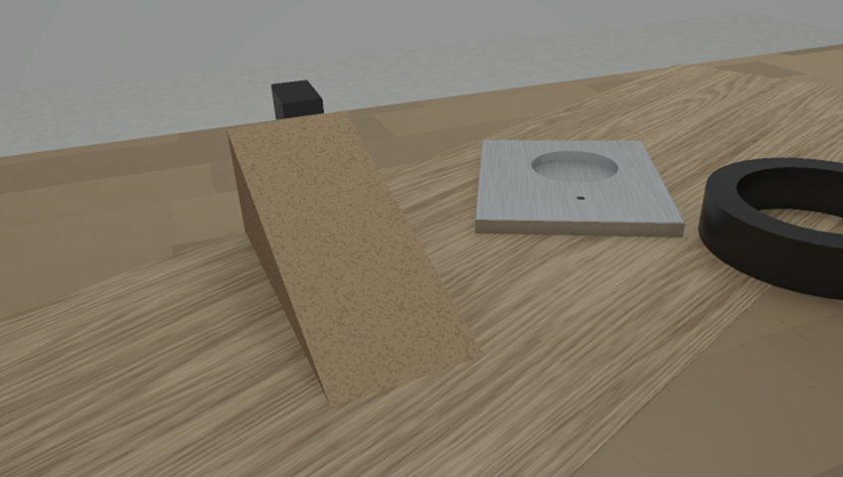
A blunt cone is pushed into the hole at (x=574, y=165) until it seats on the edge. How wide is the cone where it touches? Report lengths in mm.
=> ~51mm
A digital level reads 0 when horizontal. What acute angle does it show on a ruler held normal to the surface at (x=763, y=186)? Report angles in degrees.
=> ~0 deg
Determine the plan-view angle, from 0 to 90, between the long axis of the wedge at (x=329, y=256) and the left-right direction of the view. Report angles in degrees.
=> ~66 deg
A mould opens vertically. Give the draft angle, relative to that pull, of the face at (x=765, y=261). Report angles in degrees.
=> ~0 deg
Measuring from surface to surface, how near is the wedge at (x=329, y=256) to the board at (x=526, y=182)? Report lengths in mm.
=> ~45mm
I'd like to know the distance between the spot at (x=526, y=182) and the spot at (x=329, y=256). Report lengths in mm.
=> ~145mm
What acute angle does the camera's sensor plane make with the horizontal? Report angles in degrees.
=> ~62 deg
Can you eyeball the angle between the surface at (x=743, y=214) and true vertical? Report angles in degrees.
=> ~89 deg
